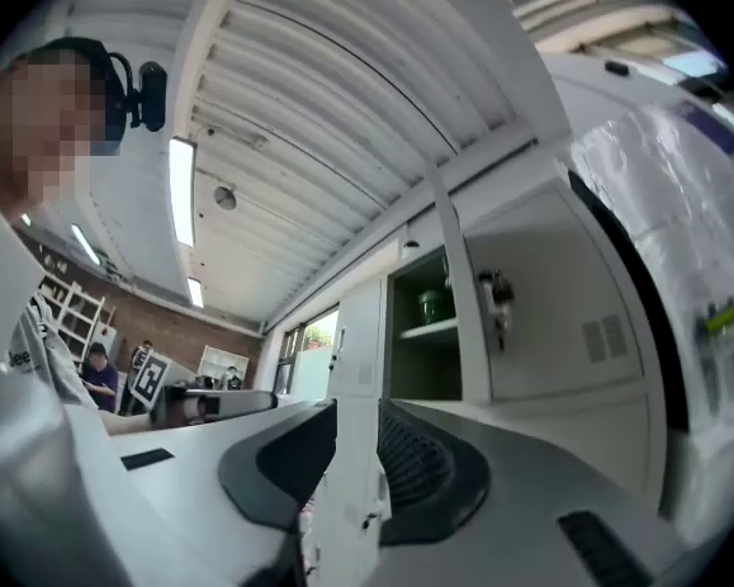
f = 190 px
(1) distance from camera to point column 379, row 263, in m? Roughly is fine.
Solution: 1.82 m
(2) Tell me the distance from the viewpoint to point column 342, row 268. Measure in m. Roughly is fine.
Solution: 2.11 m
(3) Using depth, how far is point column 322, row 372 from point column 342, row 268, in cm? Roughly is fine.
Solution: 137 cm
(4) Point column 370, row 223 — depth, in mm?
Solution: 1799 mm
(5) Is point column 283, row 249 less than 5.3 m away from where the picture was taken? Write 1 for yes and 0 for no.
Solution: 1
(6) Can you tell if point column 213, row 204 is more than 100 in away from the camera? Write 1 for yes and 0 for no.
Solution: 0
